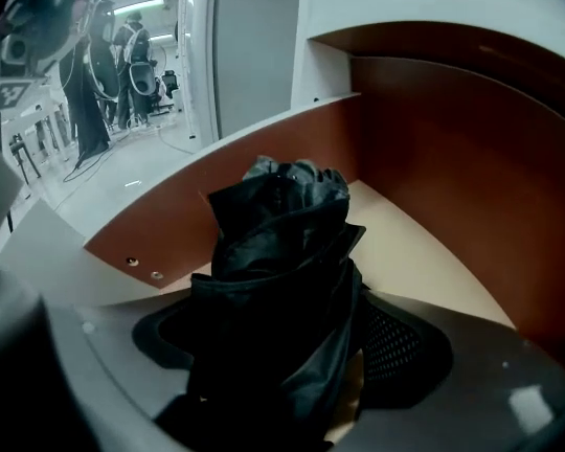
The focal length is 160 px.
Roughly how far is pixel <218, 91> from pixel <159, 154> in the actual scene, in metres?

0.546

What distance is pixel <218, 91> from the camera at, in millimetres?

324

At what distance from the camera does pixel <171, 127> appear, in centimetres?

103.5

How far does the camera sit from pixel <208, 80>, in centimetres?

29.1

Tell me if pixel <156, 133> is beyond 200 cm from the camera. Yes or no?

No

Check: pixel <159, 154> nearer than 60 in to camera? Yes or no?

Yes

